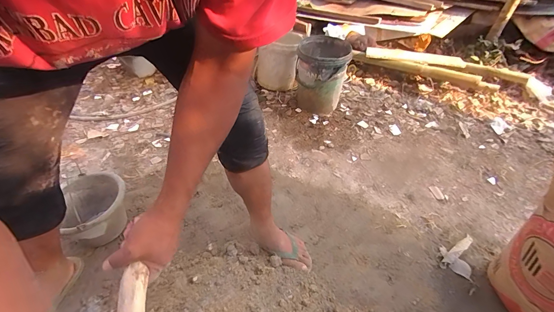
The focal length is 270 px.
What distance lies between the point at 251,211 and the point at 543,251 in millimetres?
738

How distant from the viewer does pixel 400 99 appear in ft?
5.90

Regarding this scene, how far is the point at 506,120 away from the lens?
161.2cm

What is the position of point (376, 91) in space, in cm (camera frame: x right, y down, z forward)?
(68.8, -44.9, 188.9)

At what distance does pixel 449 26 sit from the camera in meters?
1.96

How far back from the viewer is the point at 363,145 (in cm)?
147.7

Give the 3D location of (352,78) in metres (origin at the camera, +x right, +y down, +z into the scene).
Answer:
(0.565, -0.582, 2.039)

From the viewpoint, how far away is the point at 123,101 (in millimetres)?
1709

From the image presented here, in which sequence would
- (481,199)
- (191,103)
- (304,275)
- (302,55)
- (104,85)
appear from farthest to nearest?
(104,85), (302,55), (481,199), (304,275), (191,103)

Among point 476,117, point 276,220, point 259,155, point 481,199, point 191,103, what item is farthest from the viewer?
point 476,117

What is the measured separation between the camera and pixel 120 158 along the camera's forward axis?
1335 mm

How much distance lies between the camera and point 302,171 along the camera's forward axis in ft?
4.21

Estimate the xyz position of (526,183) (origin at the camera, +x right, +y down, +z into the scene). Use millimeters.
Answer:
(1165, 129, 1272)

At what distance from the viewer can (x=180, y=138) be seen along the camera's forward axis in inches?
15.19

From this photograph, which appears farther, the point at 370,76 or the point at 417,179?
the point at 370,76

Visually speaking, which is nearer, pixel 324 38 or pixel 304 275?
pixel 304 275

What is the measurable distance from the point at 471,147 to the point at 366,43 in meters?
1.04

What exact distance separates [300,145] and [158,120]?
2.753ft

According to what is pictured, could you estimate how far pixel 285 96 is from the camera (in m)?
1.79

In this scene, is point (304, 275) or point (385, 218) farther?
point (385, 218)

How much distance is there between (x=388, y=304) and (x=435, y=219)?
0.44m

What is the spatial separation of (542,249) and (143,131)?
166.2 centimetres

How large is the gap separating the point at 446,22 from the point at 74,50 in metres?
2.36
